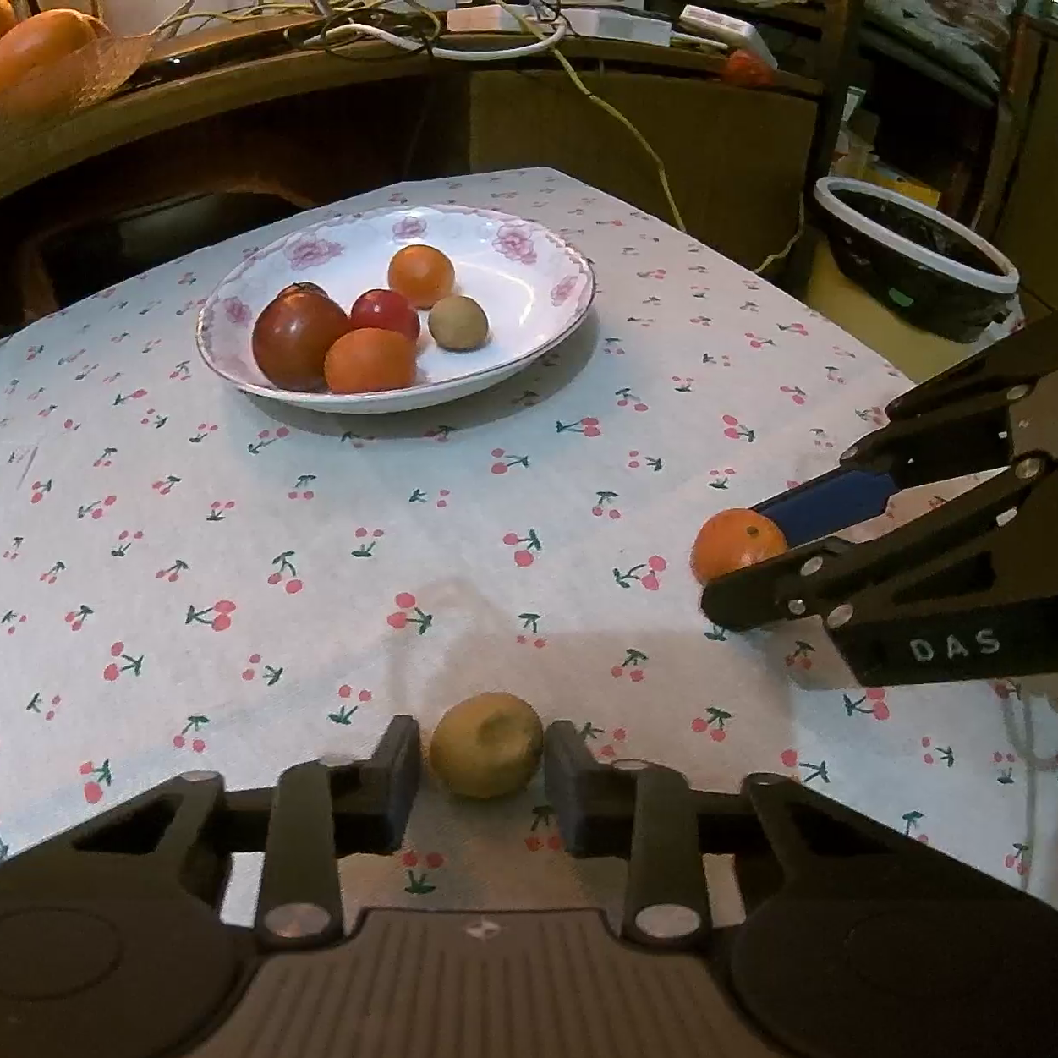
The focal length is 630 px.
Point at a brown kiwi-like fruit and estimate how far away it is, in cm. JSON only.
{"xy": [487, 745], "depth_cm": 14.4}
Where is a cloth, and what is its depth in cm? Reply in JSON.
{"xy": [222, 550], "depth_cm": 21.0}
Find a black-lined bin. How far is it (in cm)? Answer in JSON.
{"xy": [915, 253], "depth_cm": 42.5}
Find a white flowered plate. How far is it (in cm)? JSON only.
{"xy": [561, 292], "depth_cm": 26.7}
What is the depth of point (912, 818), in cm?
14.5
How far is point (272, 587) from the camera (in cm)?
20.0
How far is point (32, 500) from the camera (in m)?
0.227
